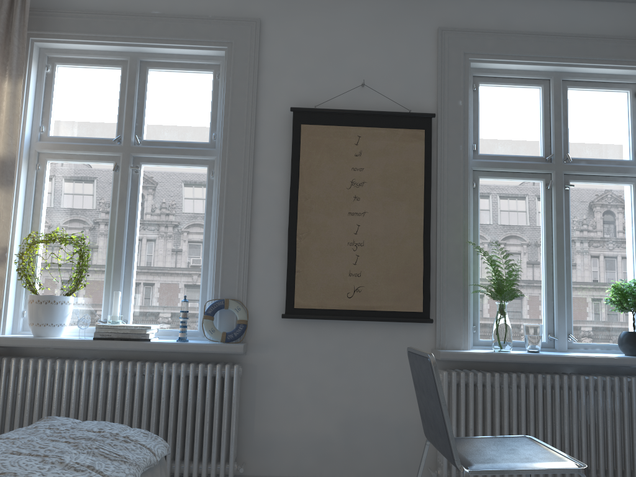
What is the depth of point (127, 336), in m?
2.794
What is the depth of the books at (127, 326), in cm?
280.5
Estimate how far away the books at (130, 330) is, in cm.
280.3
